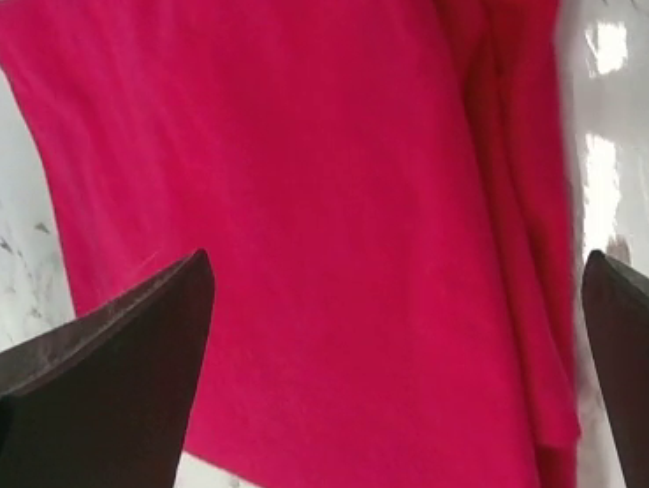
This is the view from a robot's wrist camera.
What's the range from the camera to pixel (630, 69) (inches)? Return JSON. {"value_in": 6.6}
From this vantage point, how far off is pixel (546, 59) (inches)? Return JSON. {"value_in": 6.8}
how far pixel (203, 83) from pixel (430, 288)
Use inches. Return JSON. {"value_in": 4.0}
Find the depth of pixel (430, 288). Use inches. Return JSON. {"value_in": 8.1}
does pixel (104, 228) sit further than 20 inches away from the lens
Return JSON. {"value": false}
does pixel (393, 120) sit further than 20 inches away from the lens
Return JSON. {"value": false}
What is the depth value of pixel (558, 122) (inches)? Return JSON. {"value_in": 7.2}
